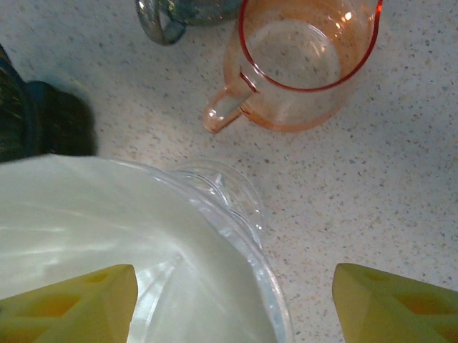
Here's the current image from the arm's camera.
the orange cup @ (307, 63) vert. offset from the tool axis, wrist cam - 5.2 cm up
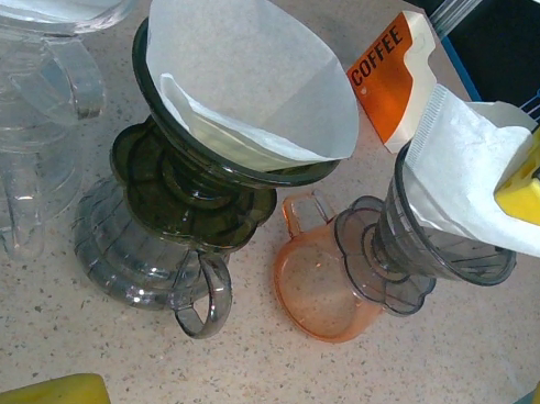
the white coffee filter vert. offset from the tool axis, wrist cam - 0.4 cm up
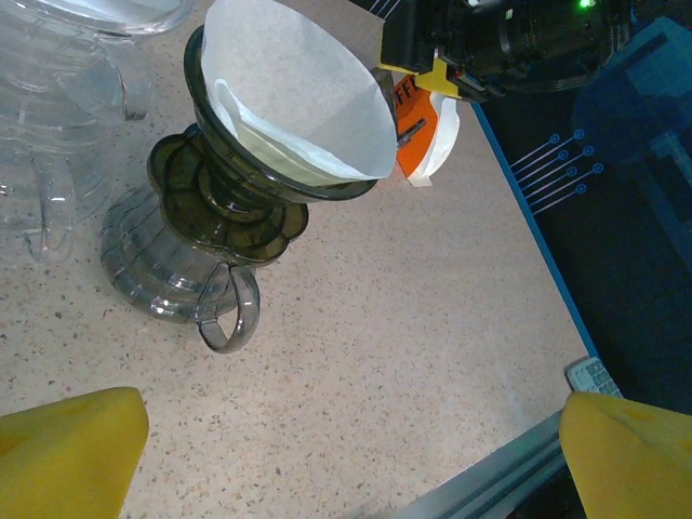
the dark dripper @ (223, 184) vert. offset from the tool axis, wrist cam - 0.9 cm up
